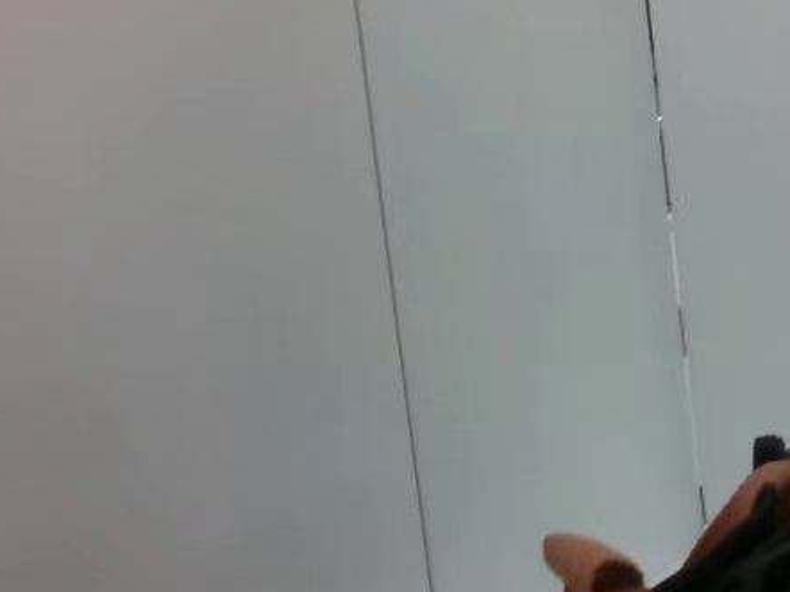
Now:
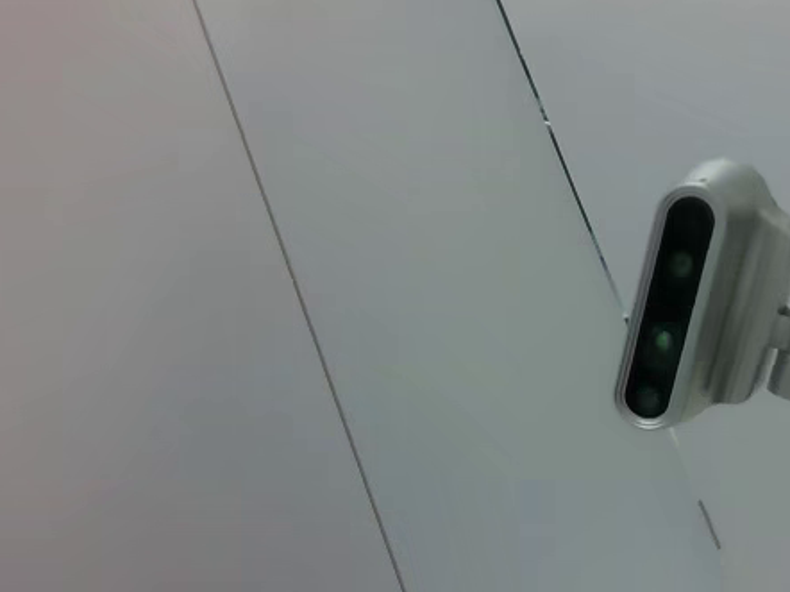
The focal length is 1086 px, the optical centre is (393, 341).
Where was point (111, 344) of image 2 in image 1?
out of view
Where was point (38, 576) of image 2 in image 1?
[52, 213]
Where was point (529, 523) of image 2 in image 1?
[522, 287]
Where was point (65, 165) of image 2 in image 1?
out of view
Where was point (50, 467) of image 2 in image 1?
[78, 104]
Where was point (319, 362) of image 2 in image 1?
[358, 70]
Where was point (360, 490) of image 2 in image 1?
[373, 213]
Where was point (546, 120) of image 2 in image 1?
out of view
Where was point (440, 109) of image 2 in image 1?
out of view
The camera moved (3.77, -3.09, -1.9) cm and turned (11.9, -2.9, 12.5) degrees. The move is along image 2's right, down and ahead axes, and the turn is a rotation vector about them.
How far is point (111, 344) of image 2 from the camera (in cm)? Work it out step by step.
In image 1: out of view, so can't triangulate
Depth ~ 53.3 cm
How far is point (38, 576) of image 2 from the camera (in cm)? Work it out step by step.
In image 1: (52, 213)
Lens distortion: small
Without the rotation = (52, 213) rotated by (-11.9, 2.9, -12.5) degrees = (115, 508)
Shift in x = 115 - 38 = 77 px
Pixels from centre = 115 - 393 = -278 px
Depth = (focal length * move right - pixels from centre * move ahead) / shift = (1086 * 3.77 - (-278) * (-1.9)) / 77 = (4094.22 - 528.2) / 77 = 3566.02 / 77 = 46.3 cm
